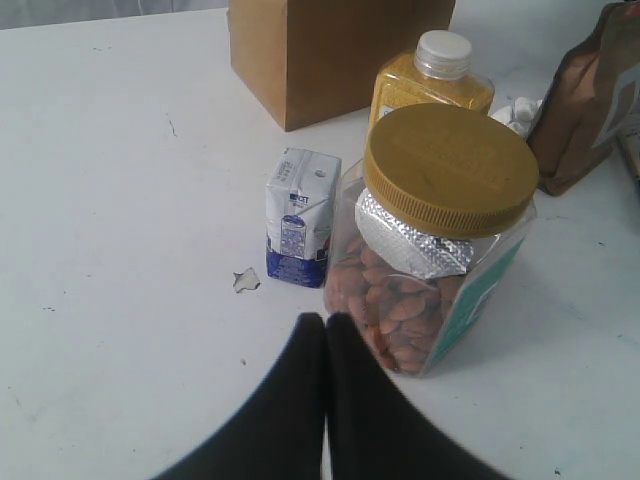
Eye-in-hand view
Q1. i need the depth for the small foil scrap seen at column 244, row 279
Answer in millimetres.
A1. 384 millimetres

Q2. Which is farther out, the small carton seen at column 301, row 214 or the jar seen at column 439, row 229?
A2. the small carton

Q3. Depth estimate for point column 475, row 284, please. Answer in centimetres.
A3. 27.7 centimetres

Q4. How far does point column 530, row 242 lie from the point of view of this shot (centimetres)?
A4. 44.2 centimetres

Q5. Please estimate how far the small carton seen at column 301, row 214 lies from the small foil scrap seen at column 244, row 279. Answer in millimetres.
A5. 89 millimetres

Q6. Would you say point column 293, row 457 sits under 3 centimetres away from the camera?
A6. nope

